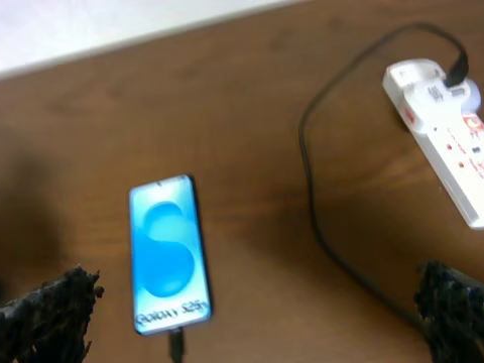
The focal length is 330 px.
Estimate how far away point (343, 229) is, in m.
0.328
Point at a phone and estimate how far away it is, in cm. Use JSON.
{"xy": [171, 296], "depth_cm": 30.9}
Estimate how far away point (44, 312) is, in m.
0.073
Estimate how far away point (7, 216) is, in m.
0.392
